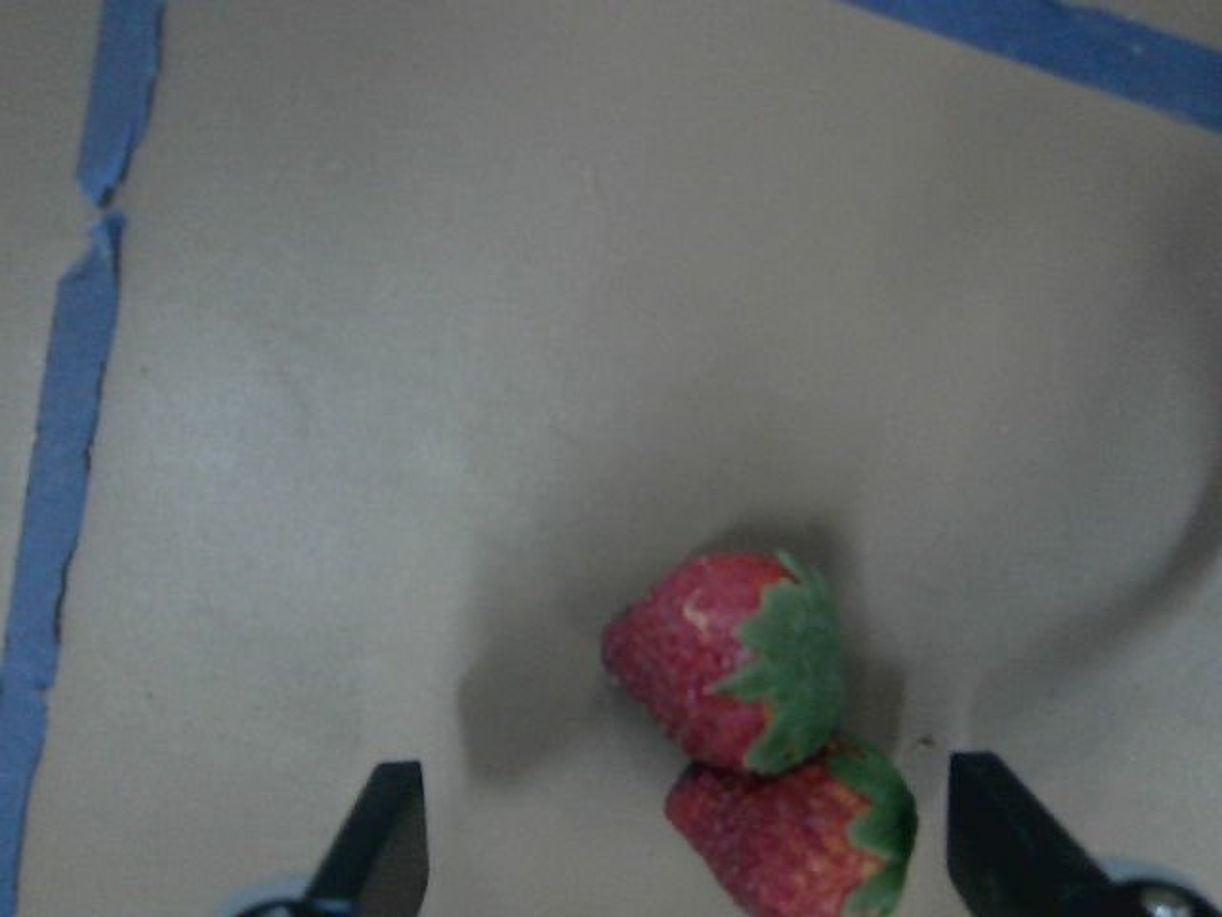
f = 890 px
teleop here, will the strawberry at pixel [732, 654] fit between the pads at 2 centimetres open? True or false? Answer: False
